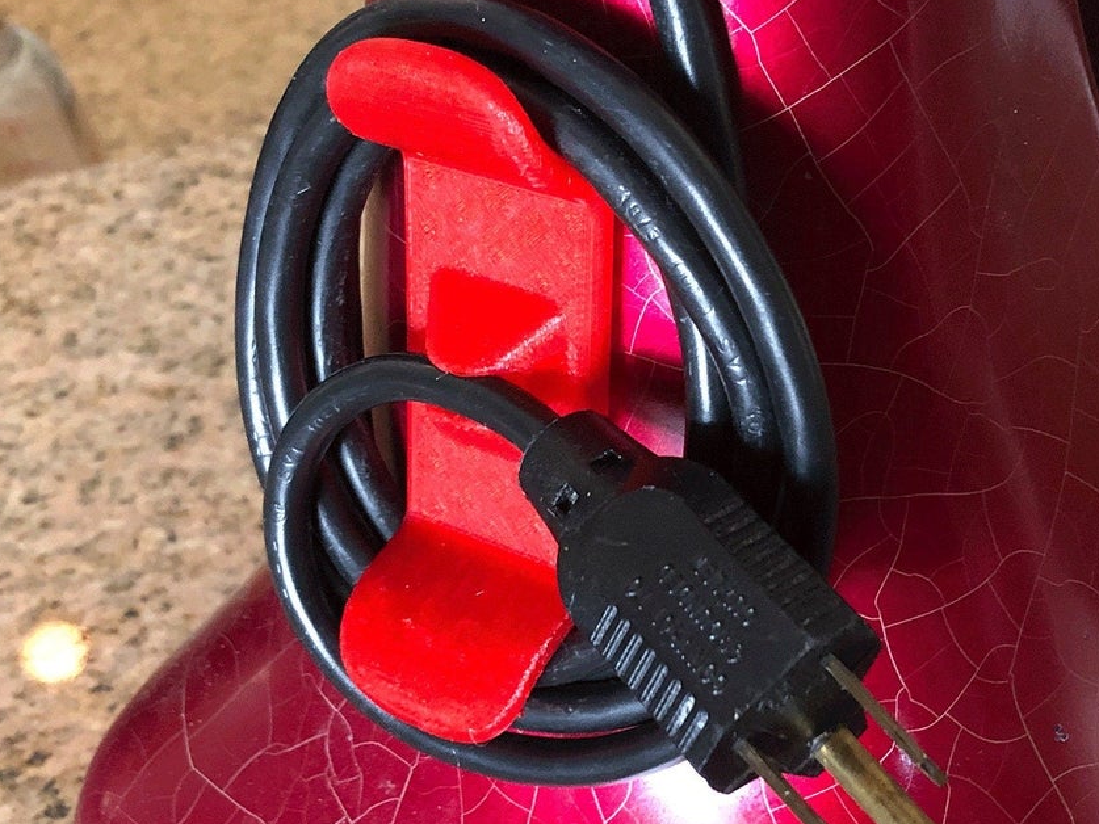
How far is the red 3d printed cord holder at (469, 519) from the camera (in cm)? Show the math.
Endpoints: (469, 56), (486, 741)
True span ≈ 11.2 cm
Span in the image = √((486 - 469)² + (741 - 56)²) = 685 px
Focal length ≈ 1770 px
Distance from the camera = focal length · true span / span in the image = 1770 · 11.2 / 685 = 28.9 cm
